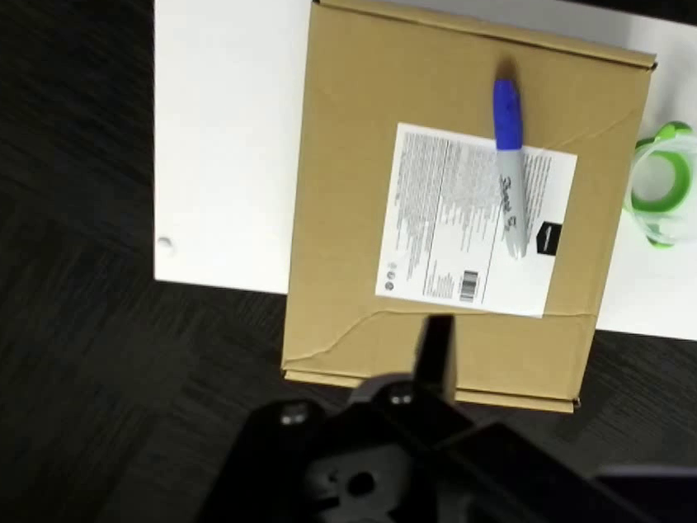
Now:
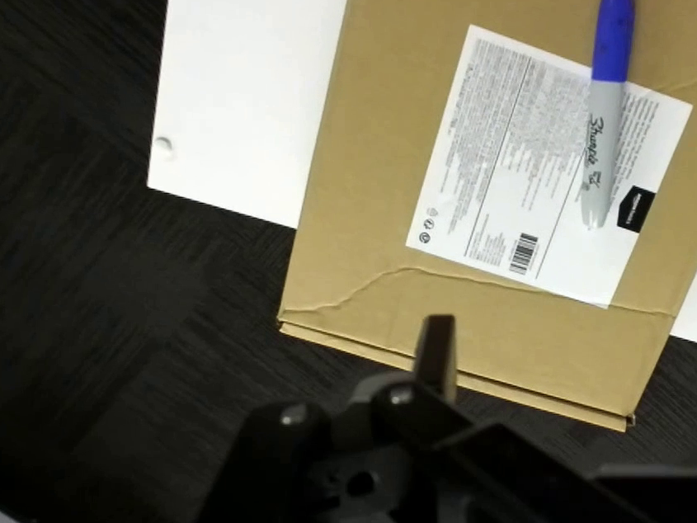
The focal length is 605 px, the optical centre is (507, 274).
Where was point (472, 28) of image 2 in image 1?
[400, 125]
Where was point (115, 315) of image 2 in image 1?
[113, 395]
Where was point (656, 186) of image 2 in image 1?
[562, 219]
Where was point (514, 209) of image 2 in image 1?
[455, 253]
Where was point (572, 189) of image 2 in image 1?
[498, 231]
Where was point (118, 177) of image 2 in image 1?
[100, 267]
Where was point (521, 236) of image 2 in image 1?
[465, 273]
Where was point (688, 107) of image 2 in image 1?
[573, 157]
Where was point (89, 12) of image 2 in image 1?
[55, 122]
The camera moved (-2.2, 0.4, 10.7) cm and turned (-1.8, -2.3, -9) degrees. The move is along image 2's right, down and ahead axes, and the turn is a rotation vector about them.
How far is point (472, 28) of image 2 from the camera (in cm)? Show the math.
Same point in image 1: (400, 125)
Lens distortion: small
With the camera's turn undone = (400, 125) rotated by (1.8, 2.3, 9) degrees = (450, 93)
Parallax in y = 93 - 28 = 65 px
Pixels from centre = 93 - 274 = -181 px
Depth = (focal length × move down - pixels from centre × move ahead) / parallax = (605 × 0.4 - (-181) × 10.7) / 65 = (242 - (-1936.7)) / 65 = 2178.7 / 65 = 33.5 cm
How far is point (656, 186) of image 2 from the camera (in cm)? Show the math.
Same point in image 1: (562, 219)
Lens distortion: small
With the camera's turn undone = (562, 219) rotated by (1.8, 2.3, 9) degrees = (596, 211)
Parallax in x = 596 - 656 = -60 px
Pixels from centre = 596 - 507 = 89 px
Depth = (focal length × move right - pixels from centre × move ahead) / parallax = (605 × (-2.2) - 89 × 10.7) / (-60) = (-1331 - 952.3) / (-60) = -2283.3 / (-60) = 38.1 cm
